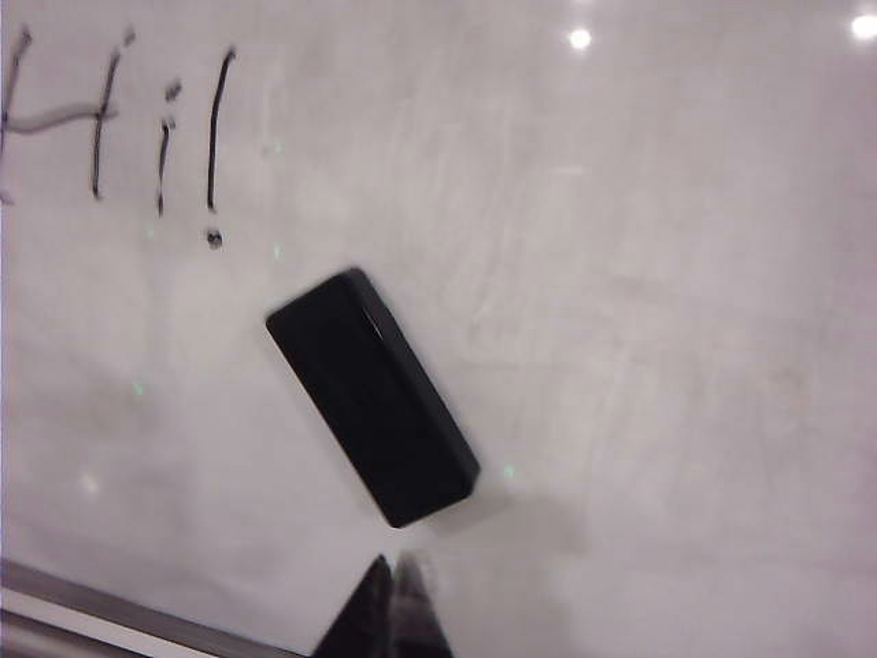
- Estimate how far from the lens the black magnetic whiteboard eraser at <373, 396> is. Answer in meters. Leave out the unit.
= 0.295
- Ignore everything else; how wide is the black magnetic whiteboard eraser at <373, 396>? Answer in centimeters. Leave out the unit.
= 5.3
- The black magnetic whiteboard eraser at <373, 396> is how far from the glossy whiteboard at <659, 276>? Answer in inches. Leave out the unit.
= 5.6
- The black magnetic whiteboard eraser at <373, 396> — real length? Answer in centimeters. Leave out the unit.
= 12.2
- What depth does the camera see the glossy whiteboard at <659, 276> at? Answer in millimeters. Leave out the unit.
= 280
